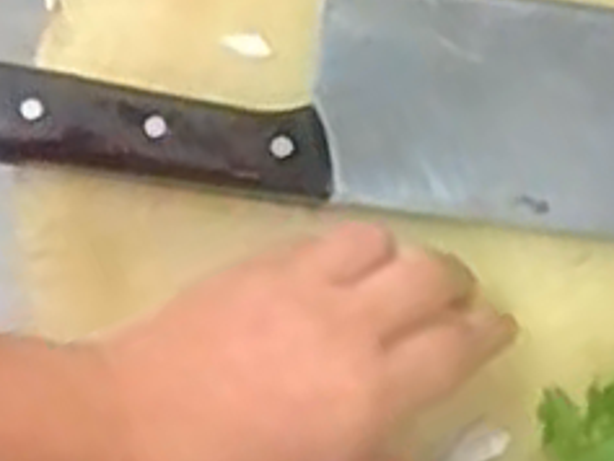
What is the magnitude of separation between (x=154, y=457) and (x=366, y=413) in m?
0.06

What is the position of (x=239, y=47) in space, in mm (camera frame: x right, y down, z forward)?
(-24, -64, 553)

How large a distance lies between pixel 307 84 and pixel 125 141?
0.07 m

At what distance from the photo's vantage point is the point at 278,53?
55.4cm

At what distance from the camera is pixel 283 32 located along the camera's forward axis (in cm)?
55.6

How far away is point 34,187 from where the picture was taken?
540 millimetres

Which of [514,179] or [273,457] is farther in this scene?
[514,179]

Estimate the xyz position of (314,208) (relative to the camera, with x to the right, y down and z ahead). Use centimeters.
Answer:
(0.3, -0.7, 53.5)

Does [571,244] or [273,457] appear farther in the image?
[571,244]

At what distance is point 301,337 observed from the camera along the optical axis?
440 millimetres

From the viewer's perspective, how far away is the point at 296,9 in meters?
0.56

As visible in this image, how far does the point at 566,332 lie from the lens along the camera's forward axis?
533 millimetres

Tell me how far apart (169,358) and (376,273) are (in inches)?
2.96

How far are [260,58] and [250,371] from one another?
0.515ft

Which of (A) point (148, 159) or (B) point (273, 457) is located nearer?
(B) point (273, 457)

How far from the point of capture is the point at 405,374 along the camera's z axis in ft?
1.51

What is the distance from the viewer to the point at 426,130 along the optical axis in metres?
0.54

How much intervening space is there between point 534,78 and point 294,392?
0.562 feet

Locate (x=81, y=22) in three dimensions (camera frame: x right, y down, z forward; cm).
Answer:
(-7.8, -7.3, 55.0)

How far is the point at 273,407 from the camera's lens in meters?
0.43

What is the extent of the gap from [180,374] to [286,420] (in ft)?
0.11
